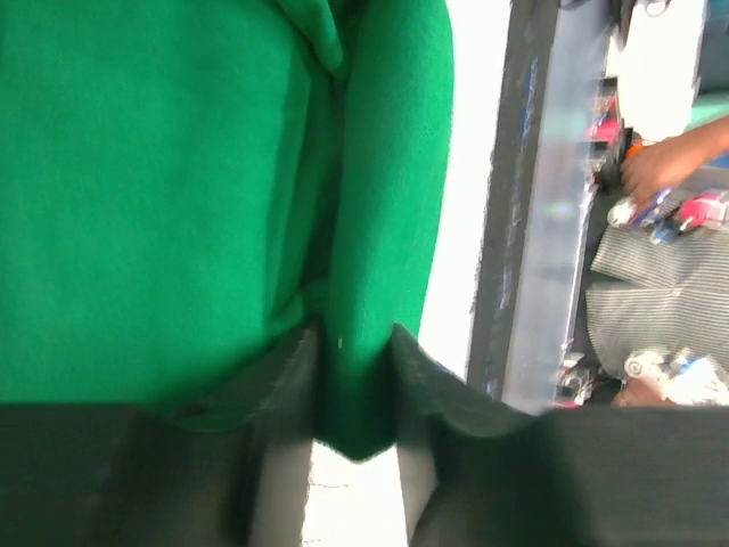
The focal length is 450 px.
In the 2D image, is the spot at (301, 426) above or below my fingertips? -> below
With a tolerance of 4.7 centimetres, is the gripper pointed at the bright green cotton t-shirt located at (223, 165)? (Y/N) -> N
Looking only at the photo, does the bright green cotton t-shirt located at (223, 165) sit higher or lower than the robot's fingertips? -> higher
